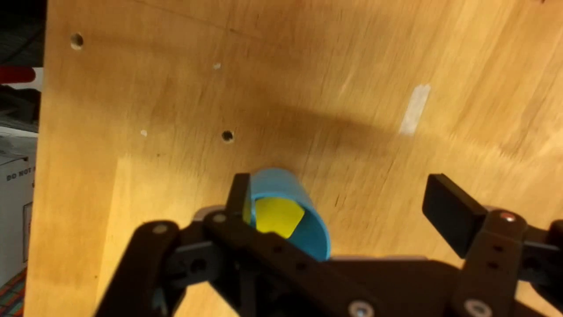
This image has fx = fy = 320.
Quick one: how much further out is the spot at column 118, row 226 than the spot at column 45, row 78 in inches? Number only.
1.5

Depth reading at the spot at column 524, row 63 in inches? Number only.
9.9

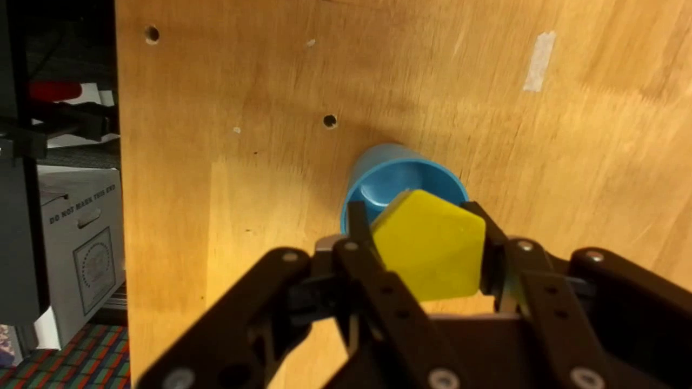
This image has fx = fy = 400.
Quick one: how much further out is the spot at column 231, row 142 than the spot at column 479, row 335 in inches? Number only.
8.0

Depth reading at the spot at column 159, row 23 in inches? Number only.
10.4

